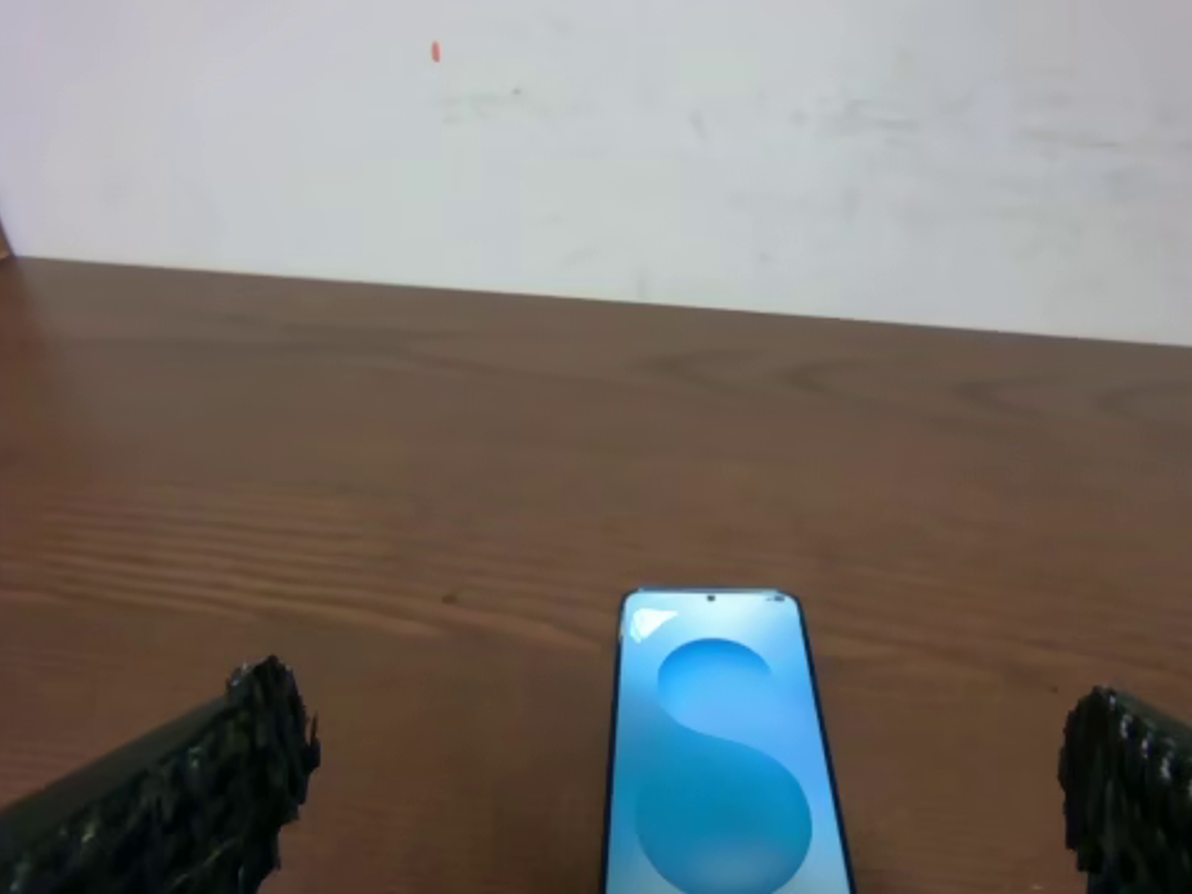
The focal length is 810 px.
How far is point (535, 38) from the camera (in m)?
0.53
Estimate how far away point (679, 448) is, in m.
0.45
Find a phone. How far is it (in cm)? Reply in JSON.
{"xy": [721, 810], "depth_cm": 25.8}
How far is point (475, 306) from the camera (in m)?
0.60
